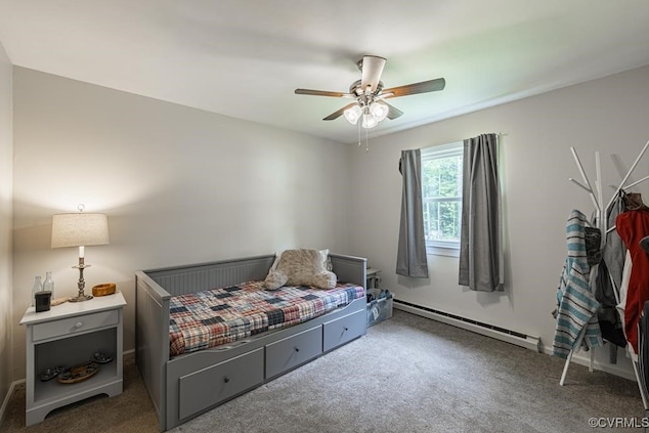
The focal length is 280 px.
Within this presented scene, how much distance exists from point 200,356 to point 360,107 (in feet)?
6.93

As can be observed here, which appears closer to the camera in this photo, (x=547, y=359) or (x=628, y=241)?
(x=628, y=241)

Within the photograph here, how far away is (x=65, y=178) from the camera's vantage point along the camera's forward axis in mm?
2238

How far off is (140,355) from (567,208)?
3.89m

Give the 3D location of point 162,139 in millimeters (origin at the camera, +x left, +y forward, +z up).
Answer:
(1595, 2711, 756)

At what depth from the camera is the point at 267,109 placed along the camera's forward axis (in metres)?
2.96

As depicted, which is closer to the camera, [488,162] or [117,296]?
[117,296]

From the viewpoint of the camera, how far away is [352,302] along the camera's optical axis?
2.88 meters

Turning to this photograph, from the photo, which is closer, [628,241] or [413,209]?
[628,241]

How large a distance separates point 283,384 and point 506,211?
2694 millimetres

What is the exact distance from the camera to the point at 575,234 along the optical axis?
6.57ft

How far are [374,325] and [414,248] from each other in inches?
42.6

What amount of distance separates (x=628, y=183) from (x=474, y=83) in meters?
1.44

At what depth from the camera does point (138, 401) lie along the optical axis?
76.1 inches

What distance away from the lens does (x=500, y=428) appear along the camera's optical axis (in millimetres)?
1698

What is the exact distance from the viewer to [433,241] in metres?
3.51

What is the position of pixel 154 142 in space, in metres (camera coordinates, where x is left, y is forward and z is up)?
(1.65, 2.66, 0.71)

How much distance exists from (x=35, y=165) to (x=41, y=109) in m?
0.45

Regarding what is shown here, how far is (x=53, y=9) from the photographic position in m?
1.53

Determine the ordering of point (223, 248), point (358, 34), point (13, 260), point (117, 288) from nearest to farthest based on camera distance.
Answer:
point (358, 34)
point (13, 260)
point (117, 288)
point (223, 248)

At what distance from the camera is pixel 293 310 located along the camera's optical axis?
93.6 inches

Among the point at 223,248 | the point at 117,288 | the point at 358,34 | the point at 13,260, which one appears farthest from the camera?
the point at 223,248

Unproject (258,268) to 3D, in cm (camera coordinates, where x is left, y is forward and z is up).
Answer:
(80, 333, -63)
